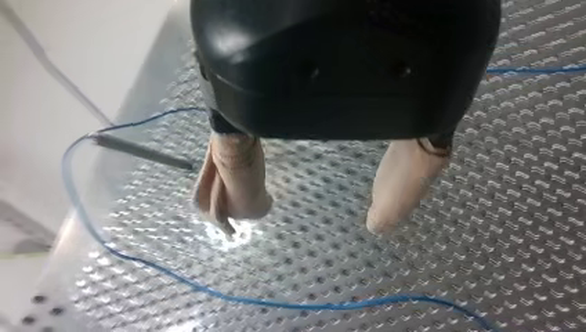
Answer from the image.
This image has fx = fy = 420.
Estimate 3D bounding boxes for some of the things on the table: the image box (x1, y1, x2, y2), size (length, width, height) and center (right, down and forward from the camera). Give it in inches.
1. gray rod: [93, 134, 193, 170], [0.7, 0.5, 6.0], [-5.6, -0.4, 16.8] in

